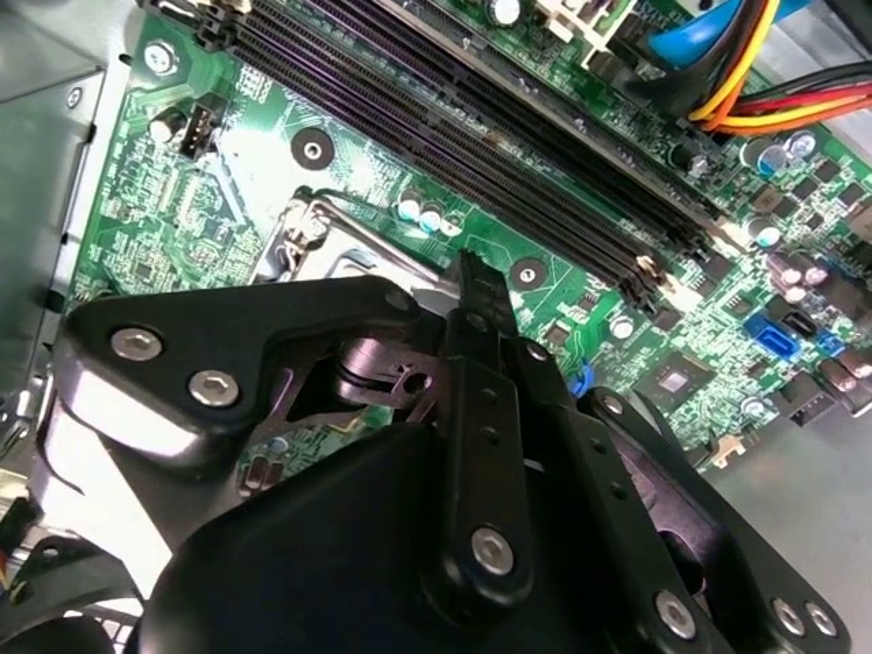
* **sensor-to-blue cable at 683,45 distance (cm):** 10.9
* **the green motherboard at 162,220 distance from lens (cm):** 16.3
